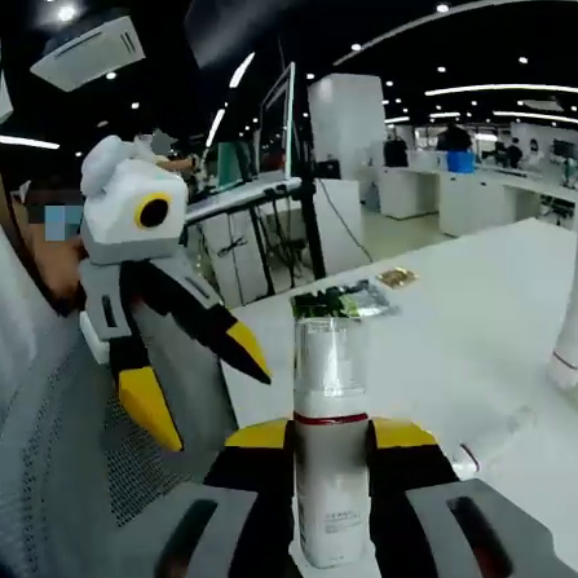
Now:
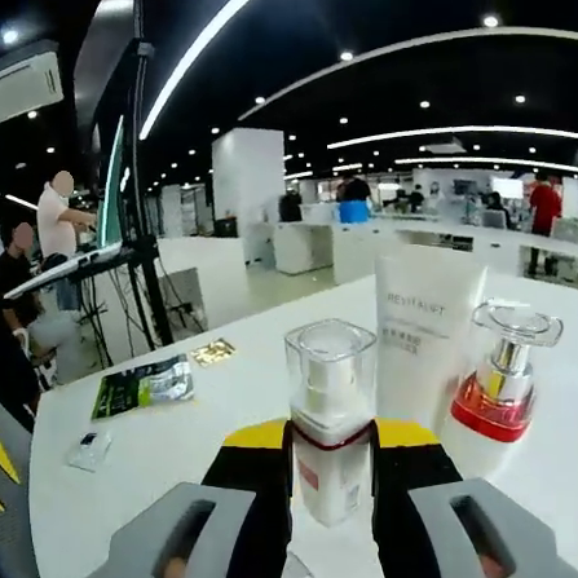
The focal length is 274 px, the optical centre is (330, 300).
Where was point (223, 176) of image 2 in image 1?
[321, 120]
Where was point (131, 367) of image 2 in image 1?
[320, 288]
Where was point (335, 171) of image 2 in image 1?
[432, 117]
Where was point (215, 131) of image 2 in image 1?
[310, 76]
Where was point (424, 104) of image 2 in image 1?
[523, 59]
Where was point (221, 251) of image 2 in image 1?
[340, 191]
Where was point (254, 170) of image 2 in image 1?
[354, 114]
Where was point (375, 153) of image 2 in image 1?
[473, 103]
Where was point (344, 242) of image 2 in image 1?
[452, 191]
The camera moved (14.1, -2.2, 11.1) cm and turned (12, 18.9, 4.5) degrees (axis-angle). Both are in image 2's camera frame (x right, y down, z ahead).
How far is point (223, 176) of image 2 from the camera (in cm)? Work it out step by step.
Match in image 1: (321, 120)
Lens distortion: too large to triangulate
Depth: about 412.3 cm
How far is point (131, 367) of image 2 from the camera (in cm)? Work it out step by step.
Match in image 1: (320, 288)
Lens distortion: too large to triangulate
Depth: about 34.5 cm
